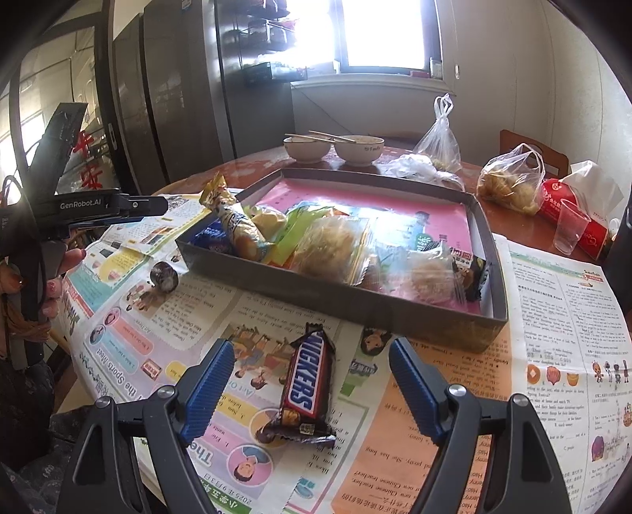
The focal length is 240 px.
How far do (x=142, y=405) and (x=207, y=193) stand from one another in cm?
21.6

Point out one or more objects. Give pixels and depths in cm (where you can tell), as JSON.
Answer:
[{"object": "plastic cup", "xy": [569, 231]}, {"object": "grey tray", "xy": [356, 310], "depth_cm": 17.1}, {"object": "red tissue pack", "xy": [553, 195]}]

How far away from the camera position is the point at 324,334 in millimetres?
154

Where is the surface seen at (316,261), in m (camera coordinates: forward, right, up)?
(0.162, 0.002, 0.010)

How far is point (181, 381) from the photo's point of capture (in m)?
0.076

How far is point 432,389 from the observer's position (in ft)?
0.239

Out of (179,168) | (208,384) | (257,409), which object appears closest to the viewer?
(208,384)

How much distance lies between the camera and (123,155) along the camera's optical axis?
109.3cm

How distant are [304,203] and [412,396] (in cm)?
29.0

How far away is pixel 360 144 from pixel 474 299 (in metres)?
0.391

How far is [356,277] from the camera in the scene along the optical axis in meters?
0.137

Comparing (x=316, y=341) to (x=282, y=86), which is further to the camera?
(x=282, y=86)

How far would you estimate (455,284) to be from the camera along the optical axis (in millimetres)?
161

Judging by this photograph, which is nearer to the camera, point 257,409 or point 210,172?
point 257,409

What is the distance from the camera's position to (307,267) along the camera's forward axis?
0.169m

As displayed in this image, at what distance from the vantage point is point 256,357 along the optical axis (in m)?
0.166

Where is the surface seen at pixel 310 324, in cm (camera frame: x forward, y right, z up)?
(16.2, -0.2, -3.2)

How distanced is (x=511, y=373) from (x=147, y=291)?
35.5cm
